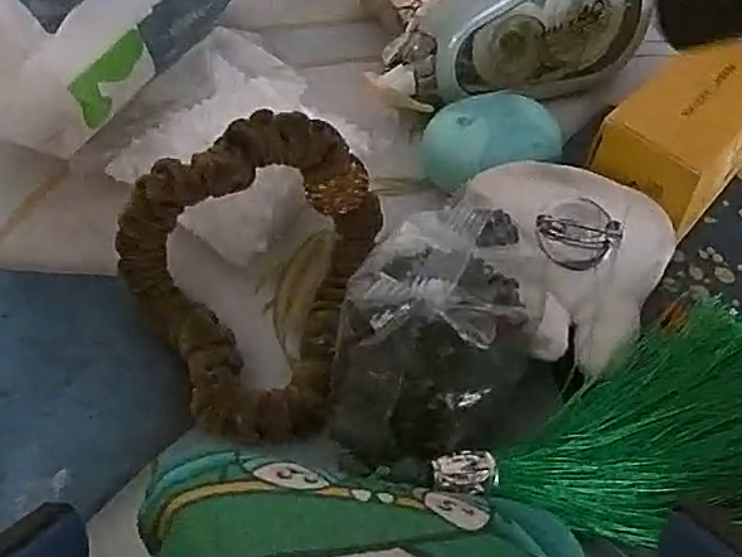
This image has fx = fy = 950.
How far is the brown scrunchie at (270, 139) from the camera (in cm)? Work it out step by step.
True span ≈ 5.9 cm
Edges: (163, 334), (382, 221)
Apparent span = √((382 - 163)² + (334 - 221)²) = 246 px
Depth = focal length · true span / apparent span = 950 · 5.9 / 246 = 22.8 cm
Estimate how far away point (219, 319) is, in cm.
21.9
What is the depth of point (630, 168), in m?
0.24
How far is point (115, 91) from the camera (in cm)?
21.6
